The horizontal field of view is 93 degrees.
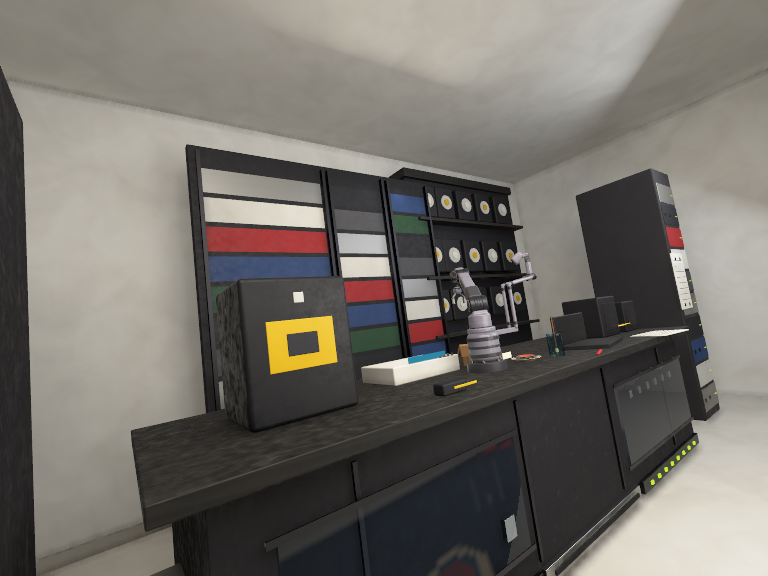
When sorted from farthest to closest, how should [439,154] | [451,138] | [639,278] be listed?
[439,154] > [451,138] > [639,278]

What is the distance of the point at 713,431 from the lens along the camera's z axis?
112.84 inches

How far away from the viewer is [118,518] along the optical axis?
2.36m

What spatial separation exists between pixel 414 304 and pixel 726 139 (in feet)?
11.61

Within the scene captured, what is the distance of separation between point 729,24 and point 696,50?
0.848ft

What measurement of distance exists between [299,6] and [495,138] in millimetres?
2607

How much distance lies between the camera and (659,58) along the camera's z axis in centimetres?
306.5

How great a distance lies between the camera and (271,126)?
10.814ft

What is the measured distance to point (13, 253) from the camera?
0.98m

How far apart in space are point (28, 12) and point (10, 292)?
6.723ft

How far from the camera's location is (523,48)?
8.970 feet

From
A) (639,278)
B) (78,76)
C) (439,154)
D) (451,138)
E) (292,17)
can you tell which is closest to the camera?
(292,17)

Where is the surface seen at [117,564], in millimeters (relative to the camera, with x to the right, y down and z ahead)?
(-1528, 1585, 2104)

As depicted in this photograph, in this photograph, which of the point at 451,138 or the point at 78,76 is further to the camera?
the point at 451,138

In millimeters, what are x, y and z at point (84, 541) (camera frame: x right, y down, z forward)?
(-1834, 1552, 2248)

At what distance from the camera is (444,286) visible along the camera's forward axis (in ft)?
13.07

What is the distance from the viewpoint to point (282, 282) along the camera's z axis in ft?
4.38

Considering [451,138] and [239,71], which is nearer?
[239,71]

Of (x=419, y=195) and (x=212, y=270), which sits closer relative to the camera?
(x=212, y=270)

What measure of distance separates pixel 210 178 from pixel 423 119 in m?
2.02

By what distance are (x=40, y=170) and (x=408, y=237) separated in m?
2.81

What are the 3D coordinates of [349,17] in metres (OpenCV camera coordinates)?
(-0.213, -1.668, 2.263)

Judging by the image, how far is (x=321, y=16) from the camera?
2230 millimetres
